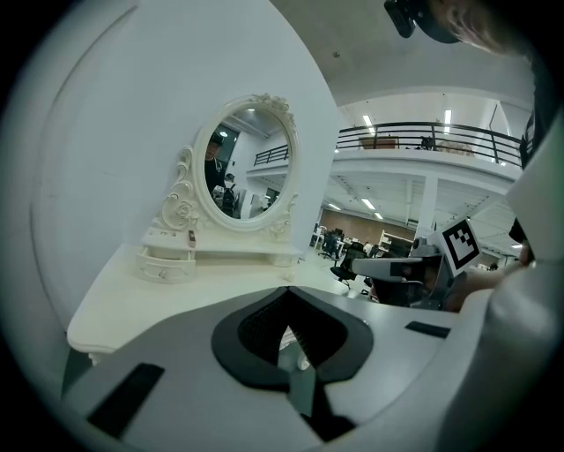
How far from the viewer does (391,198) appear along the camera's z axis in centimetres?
370.0

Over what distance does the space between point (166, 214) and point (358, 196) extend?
4.849 meters

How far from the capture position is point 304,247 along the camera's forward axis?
102.2 cm

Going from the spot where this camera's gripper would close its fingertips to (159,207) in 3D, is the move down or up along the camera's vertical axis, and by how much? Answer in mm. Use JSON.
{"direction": "up", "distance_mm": 121}

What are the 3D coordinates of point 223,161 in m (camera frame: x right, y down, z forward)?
(-0.259, -0.275, 0.519)

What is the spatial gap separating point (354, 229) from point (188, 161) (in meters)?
5.576

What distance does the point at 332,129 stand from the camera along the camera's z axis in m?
0.933

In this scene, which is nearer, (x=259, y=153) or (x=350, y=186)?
(x=259, y=153)

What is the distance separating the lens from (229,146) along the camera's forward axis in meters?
0.518

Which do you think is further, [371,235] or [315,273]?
[371,235]

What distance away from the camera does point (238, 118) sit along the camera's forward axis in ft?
1.614

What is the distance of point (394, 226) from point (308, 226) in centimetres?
583.6

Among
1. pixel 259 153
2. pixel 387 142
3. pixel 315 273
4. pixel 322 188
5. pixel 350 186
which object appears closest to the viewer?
pixel 259 153

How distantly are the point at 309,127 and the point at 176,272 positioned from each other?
100.6cm

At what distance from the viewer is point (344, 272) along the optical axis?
2827mm

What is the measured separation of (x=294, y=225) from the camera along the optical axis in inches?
34.10

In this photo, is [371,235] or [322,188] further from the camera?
[371,235]

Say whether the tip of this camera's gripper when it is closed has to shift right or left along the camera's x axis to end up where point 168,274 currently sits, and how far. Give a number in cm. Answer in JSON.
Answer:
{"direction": "left", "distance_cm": 33.1}

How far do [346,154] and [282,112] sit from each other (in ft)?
9.347

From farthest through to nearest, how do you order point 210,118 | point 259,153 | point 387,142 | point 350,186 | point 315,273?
point 350,186 > point 387,142 > point 315,273 > point 259,153 > point 210,118

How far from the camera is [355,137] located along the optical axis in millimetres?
2779

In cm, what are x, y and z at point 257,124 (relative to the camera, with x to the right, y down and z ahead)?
(-12.5, -49.0, 56.0)

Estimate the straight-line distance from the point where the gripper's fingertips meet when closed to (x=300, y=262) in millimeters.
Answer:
755

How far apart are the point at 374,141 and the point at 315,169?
279.9 cm

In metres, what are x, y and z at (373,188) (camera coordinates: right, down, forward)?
(2.774, -1.110, 3.578)

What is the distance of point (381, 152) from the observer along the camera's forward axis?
6.911 ft

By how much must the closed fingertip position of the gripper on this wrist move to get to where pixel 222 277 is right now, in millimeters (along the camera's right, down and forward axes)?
(-228, 140, 330)
